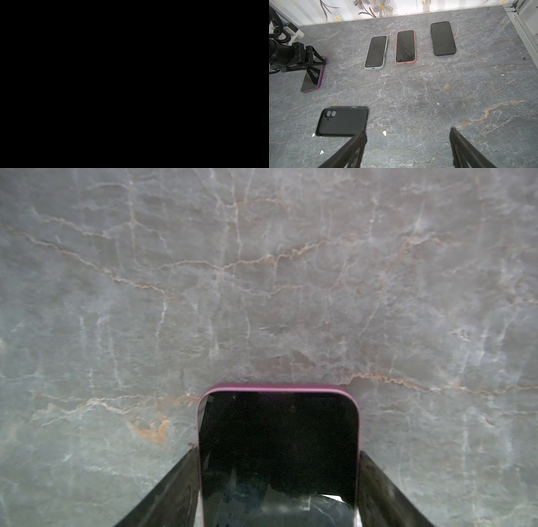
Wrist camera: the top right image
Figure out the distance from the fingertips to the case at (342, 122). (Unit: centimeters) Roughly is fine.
28cm
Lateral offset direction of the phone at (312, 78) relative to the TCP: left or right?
left
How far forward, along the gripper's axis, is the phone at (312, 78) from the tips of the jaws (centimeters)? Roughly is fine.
26cm
